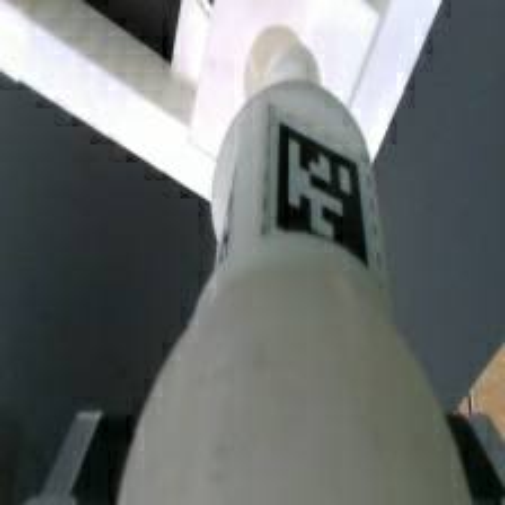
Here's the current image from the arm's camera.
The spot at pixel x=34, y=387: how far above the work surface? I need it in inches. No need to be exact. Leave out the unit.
0
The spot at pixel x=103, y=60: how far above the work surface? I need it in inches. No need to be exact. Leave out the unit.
1
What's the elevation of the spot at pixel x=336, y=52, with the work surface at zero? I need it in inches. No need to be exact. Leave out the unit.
2
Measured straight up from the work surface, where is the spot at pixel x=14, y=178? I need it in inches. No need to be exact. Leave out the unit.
0
